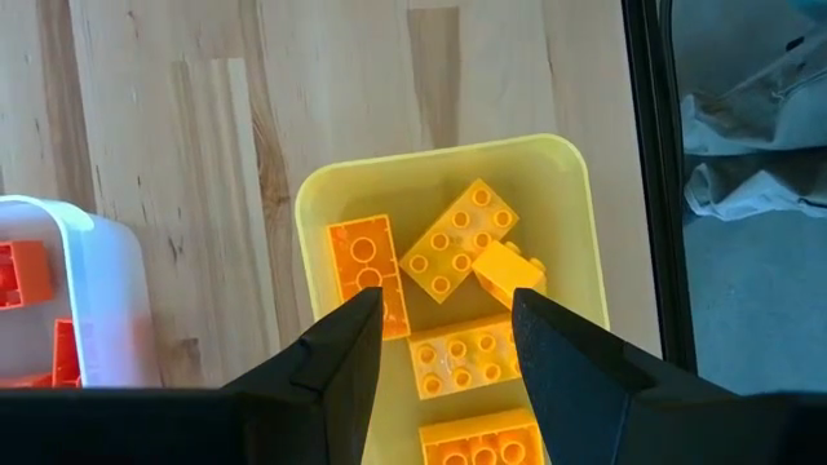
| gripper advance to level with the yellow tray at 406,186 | 14.5 centimeters |
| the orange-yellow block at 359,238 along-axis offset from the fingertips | 10.3 centimeters |
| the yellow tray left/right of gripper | left |
